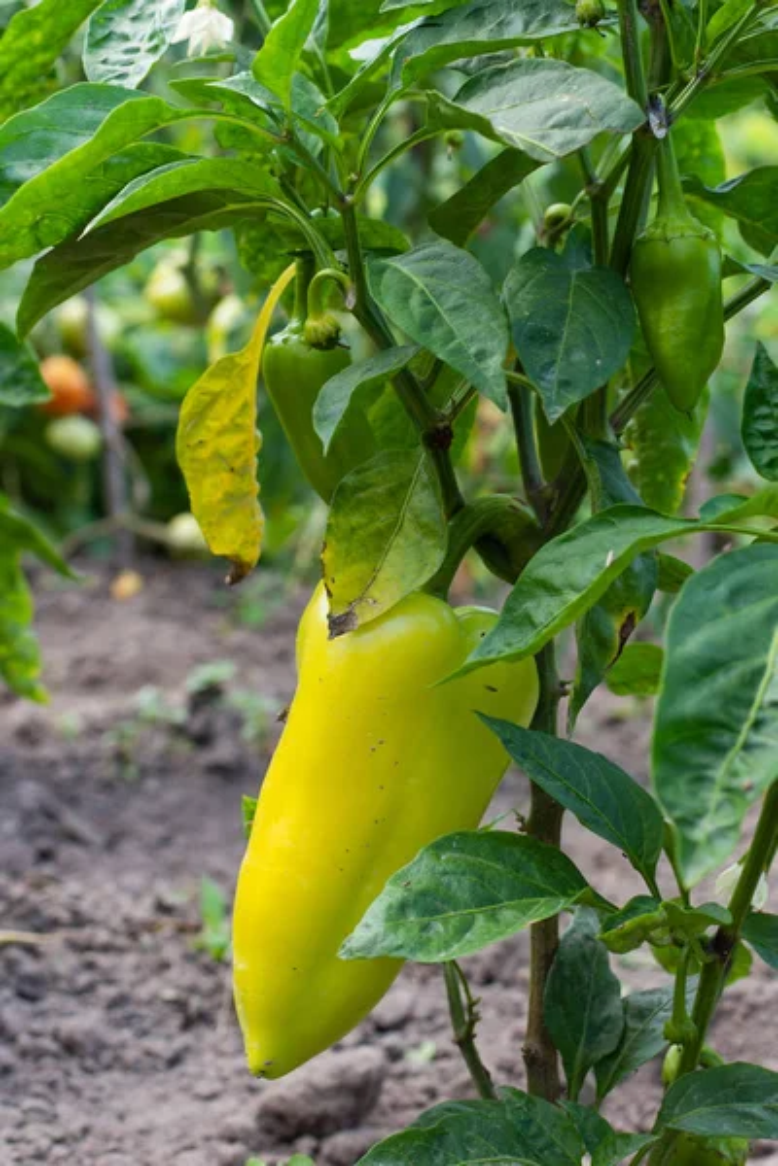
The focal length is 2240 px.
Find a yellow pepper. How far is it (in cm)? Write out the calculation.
Position in the image: (358, 809)
Edge pixels: (253, 1069), (444, 603)
Size in the image = √((444 − 253)² + (1069 − 603)²) = 504 px
Real size ≈ 12.1 cm
Distance from the camera = focal length × real size / size in the image = 2240 × 12.1 / 504 = 53.8 cm
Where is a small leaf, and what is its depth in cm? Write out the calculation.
Position in the image: (226, 447)
Edge pixels: (230, 580), (292, 265)
Size in the image = √((292 − 230)² + (580 − 265)²) = 321 px
Real size ≈ 8.2 cm
Distance from the camera = focal length × real size / size in the image = 2240 × 8.2 / 321 = 57.2 cm
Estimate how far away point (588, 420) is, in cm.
53.4
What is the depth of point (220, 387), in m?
0.567
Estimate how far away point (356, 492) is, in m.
0.525
